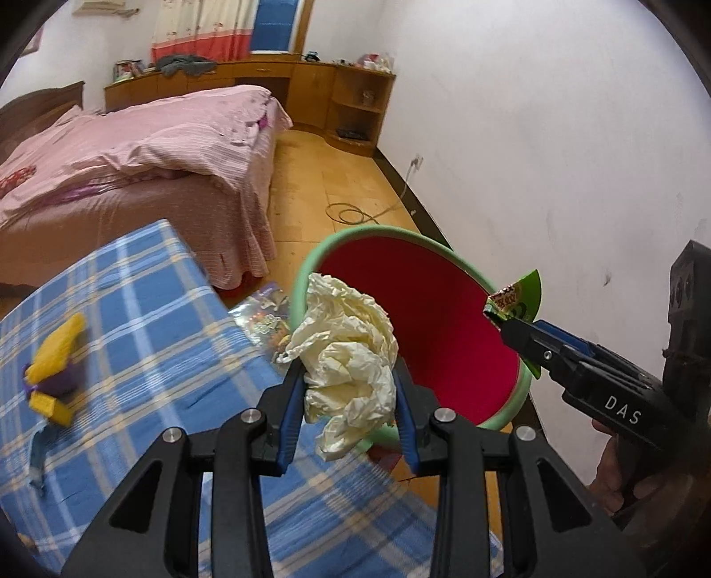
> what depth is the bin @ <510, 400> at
Depth: 20 centimetres.
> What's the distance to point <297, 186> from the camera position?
About 160 centimetres from the camera.
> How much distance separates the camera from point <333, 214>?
Point <333, 214> sits about 144 centimetres away.
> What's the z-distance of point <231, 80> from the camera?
Around 194 centimetres.
